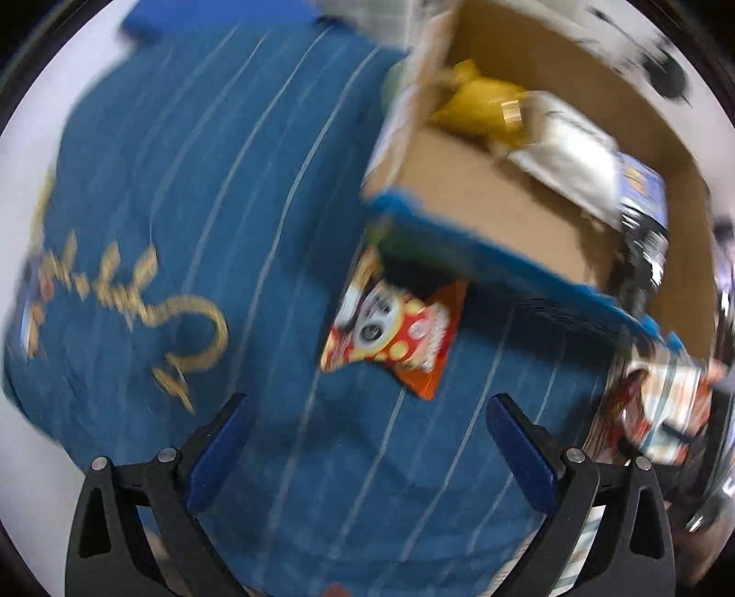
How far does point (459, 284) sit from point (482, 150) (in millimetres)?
133

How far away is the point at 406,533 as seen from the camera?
195mm

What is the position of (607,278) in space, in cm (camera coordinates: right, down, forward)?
(23.4, -3.2, 20.4)

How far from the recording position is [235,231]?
20.7 cm

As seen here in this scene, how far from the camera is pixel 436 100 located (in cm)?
20.3

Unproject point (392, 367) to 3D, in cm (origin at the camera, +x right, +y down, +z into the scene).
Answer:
(1.7, 4.0, 20.2)

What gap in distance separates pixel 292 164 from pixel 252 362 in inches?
6.51

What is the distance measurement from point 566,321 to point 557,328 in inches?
0.79

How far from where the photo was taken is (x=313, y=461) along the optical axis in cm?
19.8

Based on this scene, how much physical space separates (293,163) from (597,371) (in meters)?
0.339

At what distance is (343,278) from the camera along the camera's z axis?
20.7 cm

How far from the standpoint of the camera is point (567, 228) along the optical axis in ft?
0.686

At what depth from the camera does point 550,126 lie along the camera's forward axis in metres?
0.167

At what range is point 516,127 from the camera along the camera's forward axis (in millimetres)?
181

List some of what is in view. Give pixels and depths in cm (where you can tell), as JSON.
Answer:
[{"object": "black bag", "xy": [643, 261]}, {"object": "yellow bag", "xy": [483, 106], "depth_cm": 17.6}, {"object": "white pack", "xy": [570, 155], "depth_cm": 17.1}, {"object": "orange-red snack bag", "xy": [394, 326], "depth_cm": 17.1}, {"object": "cardboard box", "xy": [500, 215], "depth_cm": 20.9}, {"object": "blue striped blanket", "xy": [183, 183], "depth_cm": 20.6}]
